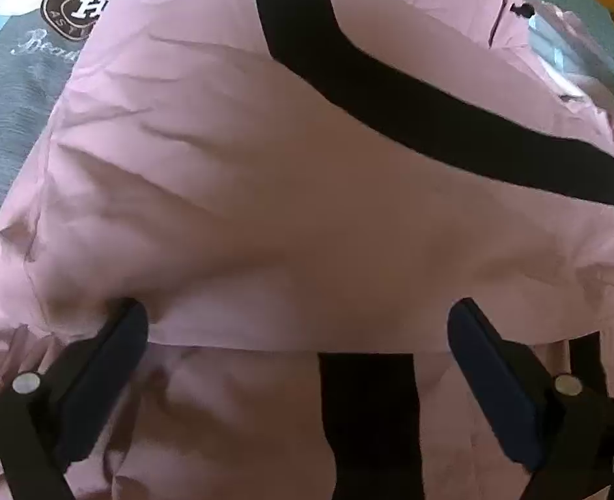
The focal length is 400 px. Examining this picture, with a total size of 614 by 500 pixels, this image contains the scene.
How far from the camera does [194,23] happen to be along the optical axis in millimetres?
159

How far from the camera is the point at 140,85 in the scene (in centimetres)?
14.5

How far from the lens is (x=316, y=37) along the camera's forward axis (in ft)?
0.59

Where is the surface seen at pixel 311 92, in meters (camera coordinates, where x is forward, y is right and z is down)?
(0.175, 0.002, -0.072)

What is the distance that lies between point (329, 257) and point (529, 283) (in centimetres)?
12.1

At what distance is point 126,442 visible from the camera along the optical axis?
0.11m

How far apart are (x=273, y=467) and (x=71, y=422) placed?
0.254ft

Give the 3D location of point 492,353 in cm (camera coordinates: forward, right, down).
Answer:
(9.0, 4.6, 2.7)

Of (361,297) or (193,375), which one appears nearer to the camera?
(193,375)

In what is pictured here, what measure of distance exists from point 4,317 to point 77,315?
0.097ft

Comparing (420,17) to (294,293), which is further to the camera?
(420,17)

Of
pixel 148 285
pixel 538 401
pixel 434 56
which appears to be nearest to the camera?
pixel 538 401

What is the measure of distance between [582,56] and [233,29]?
605 millimetres

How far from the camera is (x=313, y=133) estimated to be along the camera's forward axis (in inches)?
6.68

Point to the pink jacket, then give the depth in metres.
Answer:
[295,181], 0.161 metres

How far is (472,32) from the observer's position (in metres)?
0.29

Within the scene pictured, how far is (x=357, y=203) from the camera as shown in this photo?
170mm

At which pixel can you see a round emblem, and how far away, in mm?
(80, 8), 215 mm

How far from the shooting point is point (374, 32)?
0.20 m
